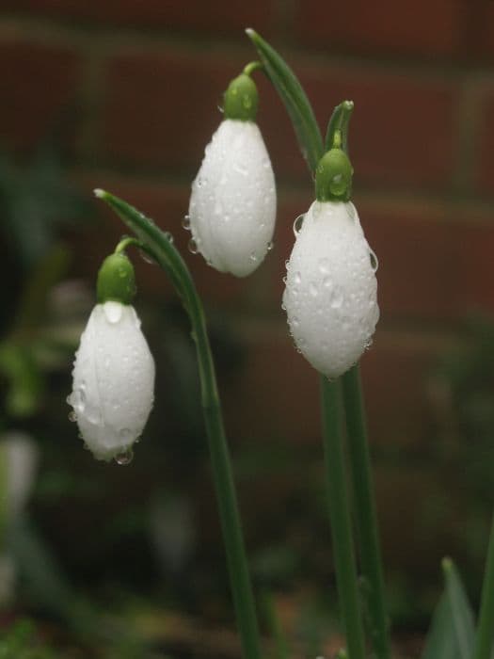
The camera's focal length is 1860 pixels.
How about the drooping white flower at <235, 188>, does it exceed 0.03 m across?
nope

How far into the scene is the green flower tip at <334, 174>, counting from the camera? Tell me briefly.
Its depth is about 0.22 m.

